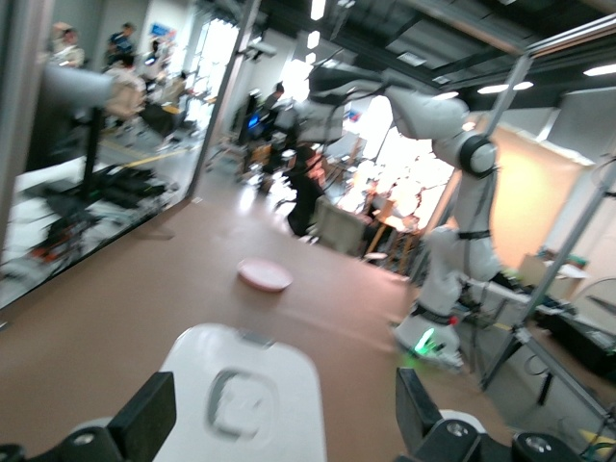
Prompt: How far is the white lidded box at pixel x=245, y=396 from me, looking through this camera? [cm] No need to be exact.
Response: 52

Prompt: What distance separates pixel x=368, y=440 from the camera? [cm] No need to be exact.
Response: 74

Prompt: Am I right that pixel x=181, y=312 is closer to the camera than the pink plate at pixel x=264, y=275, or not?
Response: yes

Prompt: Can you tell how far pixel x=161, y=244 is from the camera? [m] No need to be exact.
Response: 1.21

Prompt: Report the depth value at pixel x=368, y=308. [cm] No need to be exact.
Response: 137

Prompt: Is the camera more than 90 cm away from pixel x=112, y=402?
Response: no

